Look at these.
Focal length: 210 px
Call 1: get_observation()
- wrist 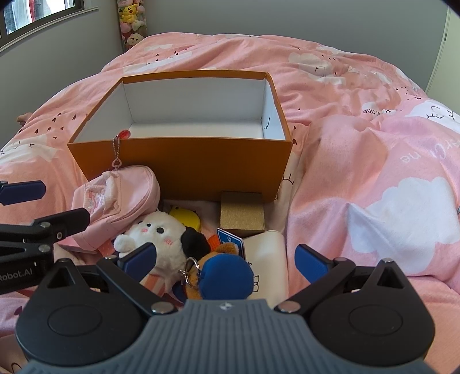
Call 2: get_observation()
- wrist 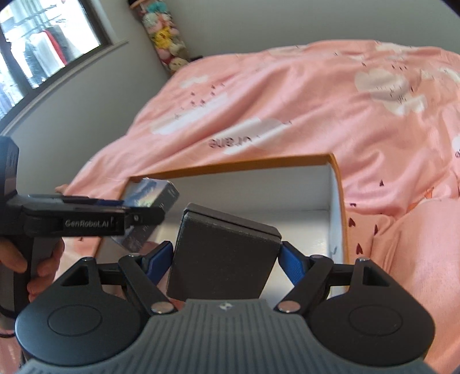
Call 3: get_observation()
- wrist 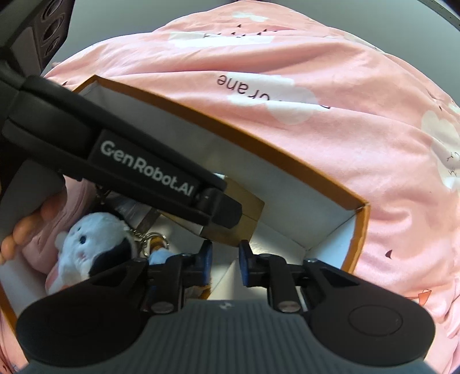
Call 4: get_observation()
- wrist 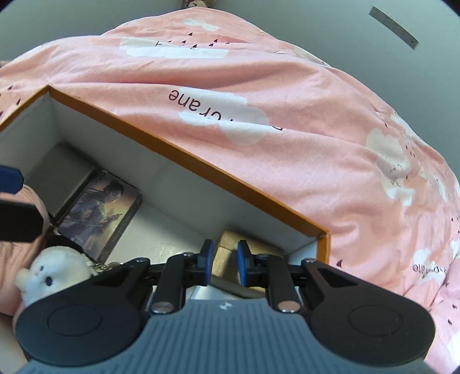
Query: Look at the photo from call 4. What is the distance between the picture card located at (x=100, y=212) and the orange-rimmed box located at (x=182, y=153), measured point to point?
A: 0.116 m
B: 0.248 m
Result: A
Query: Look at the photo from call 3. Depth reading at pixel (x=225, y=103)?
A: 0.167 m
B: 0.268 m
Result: B
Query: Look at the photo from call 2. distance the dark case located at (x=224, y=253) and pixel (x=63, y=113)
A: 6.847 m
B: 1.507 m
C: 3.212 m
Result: B
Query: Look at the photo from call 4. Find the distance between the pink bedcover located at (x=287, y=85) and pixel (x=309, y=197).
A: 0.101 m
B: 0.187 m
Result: B
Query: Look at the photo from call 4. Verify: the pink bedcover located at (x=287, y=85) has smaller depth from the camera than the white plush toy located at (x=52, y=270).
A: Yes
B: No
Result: B
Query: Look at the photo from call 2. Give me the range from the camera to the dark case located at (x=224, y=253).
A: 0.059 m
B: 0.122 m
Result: B
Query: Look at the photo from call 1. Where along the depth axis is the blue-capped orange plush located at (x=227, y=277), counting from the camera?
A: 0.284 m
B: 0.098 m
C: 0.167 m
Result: C
